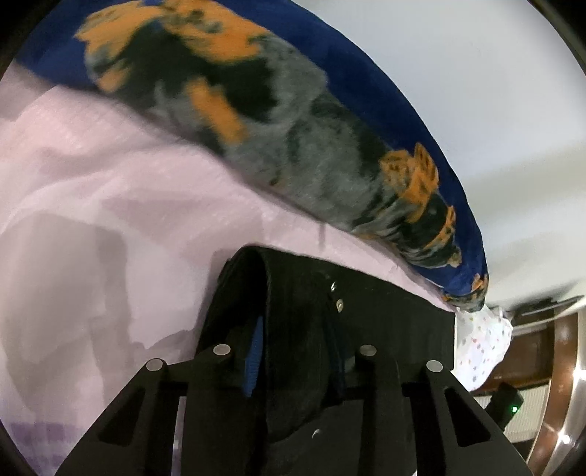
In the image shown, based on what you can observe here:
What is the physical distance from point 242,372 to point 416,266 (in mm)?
279

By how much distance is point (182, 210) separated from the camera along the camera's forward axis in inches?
3.85

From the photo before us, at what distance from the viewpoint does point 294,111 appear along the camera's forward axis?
96 millimetres

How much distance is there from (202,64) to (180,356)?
0.129 meters

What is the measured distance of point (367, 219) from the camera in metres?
0.165

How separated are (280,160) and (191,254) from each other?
6.6 centimetres

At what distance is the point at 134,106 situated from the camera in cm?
7.4

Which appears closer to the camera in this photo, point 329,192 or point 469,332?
point 329,192

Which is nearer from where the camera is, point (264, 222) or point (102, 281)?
point (102, 281)

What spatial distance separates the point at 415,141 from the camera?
0.125 metres

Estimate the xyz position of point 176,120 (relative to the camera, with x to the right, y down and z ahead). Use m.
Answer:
(-0.055, -0.056, 0.086)

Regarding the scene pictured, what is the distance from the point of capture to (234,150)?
0.348 feet

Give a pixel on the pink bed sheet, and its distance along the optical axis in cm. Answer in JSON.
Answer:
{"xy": [109, 219], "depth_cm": 7.2}

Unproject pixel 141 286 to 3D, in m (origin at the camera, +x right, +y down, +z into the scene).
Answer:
(-0.064, 0.020, 0.078)

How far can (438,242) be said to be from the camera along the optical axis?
19.9cm

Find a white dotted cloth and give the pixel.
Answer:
(480,341)

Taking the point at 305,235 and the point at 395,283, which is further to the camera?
the point at 395,283

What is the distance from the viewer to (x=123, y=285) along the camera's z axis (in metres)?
0.072

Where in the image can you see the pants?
[384, 311]

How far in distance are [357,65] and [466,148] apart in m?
0.274
